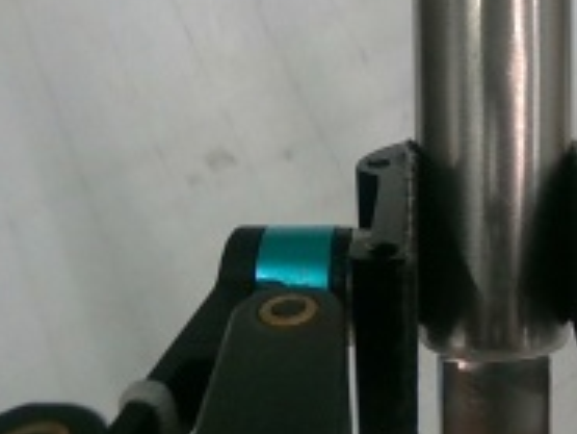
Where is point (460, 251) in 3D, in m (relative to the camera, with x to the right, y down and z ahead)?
(0.024, 0.005, 0.093)

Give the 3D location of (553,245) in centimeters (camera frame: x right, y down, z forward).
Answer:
(3.7, 0.4, 9.2)

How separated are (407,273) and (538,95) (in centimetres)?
3.3

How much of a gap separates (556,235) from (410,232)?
26mm

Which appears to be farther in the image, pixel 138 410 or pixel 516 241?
pixel 516 241

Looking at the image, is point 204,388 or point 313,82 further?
point 313,82

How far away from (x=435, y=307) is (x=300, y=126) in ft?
0.418

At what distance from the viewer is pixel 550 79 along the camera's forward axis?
0.086m

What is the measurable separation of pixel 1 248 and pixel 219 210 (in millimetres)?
66

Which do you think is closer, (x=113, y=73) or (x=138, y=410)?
(x=138, y=410)

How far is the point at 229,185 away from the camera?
0.704ft

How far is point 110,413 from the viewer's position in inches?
7.94

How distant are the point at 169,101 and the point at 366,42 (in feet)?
0.217

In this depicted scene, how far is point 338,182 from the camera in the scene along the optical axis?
208 mm

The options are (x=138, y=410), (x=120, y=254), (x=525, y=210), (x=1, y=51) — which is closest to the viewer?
(x=138, y=410)

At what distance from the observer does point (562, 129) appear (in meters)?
0.089

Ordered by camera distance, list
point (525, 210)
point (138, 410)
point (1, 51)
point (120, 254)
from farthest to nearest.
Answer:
point (1, 51) → point (120, 254) → point (525, 210) → point (138, 410)

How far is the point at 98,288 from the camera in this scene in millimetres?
213

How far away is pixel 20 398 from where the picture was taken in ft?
0.684

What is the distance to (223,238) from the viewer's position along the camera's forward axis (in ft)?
0.689

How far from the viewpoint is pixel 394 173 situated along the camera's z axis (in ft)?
0.306

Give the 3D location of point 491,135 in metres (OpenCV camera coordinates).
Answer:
(0.027, -0.011, 0.088)

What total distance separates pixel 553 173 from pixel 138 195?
154 millimetres
